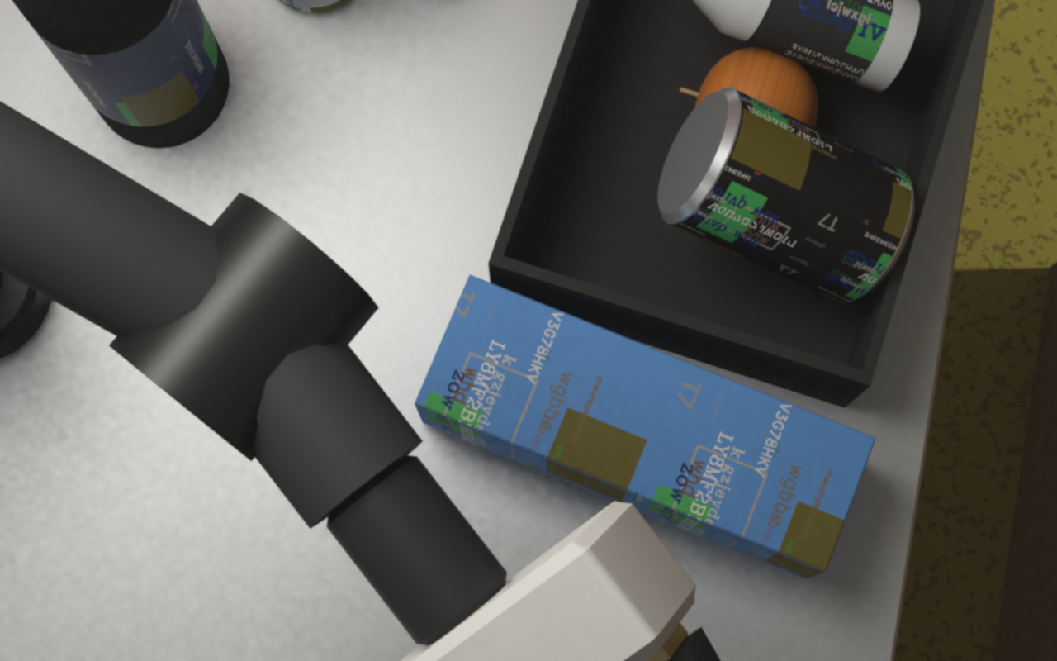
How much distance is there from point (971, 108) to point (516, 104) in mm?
253

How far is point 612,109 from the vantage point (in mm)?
985

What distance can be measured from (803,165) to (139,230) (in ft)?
1.24

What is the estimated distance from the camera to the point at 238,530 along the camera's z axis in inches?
37.14

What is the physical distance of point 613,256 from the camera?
38.13 inches

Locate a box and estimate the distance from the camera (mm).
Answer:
[644, 429], 883 mm

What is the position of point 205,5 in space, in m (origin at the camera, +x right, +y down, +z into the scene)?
(-0.182, -0.183, 1.000)

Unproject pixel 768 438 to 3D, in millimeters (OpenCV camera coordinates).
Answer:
(119, 53, 882)

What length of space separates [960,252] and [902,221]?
1099 mm

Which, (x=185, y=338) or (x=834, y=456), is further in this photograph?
(x=834, y=456)

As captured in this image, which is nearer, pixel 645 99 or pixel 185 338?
pixel 185 338

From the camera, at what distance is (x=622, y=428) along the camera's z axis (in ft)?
2.90

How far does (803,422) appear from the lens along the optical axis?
2.898 ft

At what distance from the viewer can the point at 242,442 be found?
0.60m

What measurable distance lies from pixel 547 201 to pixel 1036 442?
1.03 meters

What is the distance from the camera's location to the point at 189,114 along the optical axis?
0.95 m

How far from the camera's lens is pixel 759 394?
0.89 meters

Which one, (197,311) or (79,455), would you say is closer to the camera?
(197,311)
